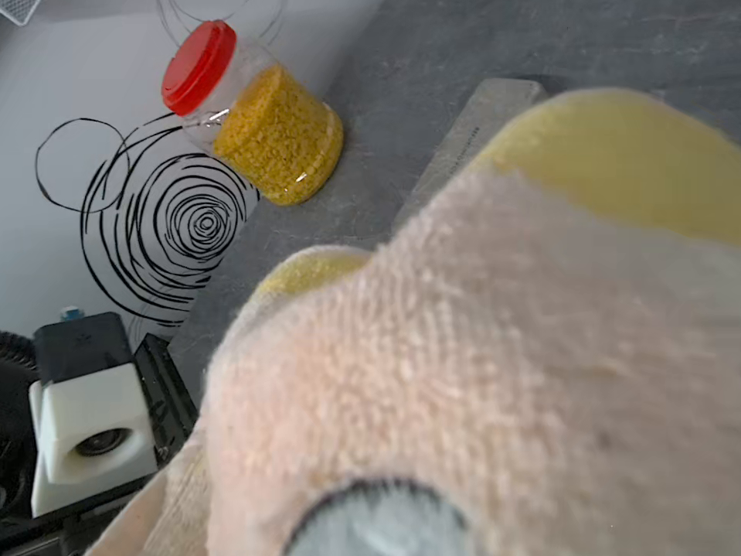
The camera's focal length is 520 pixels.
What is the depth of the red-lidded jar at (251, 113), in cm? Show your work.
Physical span ~ 21.6 cm
Edge pixels: (178, 50), (326, 178)
Span in the image = sqrt((326 - 178)**2 + (178 - 50)**2) = 196 px
Distance = focal length * physical span / span in the image = 520 * 21.6 / 196 = 57.3 cm
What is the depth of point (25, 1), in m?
0.54
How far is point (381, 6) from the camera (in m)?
0.74
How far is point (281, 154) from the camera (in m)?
0.60
